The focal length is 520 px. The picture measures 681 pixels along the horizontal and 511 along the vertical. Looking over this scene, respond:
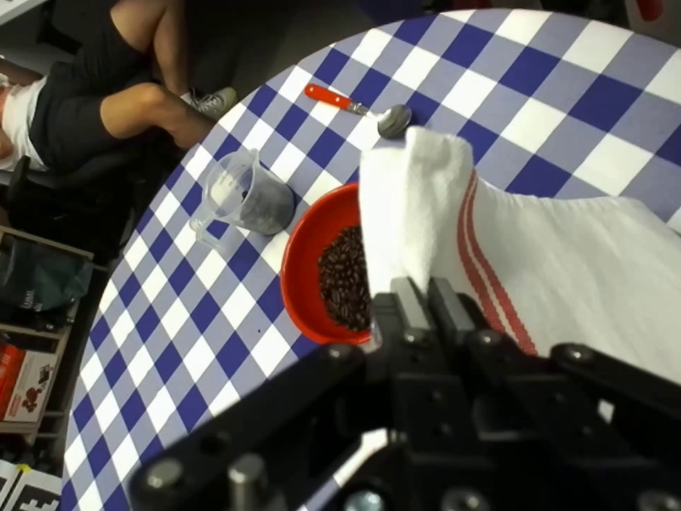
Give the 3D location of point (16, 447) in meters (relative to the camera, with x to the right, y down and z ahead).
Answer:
(-1.164, 0.691, 1.832)

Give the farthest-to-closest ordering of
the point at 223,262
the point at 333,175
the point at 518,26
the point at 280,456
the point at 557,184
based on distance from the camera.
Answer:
the point at 223,262 → the point at 333,175 → the point at 518,26 → the point at 557,184 → the point at 280,456

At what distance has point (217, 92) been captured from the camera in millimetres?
1724

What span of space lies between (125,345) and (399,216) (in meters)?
0.672

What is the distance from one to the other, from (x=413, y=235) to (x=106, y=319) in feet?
2.418

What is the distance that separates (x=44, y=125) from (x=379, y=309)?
157.0cm

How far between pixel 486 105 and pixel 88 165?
4.277 feet

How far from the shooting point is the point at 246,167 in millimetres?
607

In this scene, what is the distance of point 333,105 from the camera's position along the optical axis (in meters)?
0.638

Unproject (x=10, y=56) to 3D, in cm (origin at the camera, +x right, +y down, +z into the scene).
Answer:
(-110.7, -66.9, 171.2)

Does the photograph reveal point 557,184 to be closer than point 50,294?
Yes

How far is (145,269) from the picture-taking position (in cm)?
76.7

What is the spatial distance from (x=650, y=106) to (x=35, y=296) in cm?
190.8

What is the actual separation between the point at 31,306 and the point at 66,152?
65.5 cm

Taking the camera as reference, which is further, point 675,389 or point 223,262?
point 223,262

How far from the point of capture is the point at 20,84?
154.3 cm

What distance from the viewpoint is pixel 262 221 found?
0.592 meters

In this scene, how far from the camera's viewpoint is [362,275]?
1.712 feet

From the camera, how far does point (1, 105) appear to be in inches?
58.93

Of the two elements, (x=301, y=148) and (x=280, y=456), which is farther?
(x=301, y=148)

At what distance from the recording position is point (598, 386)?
0.115 meters

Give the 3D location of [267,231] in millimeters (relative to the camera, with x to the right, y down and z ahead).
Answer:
(-86, -29, 612)

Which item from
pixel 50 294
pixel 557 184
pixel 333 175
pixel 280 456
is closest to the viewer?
pixel 280 456
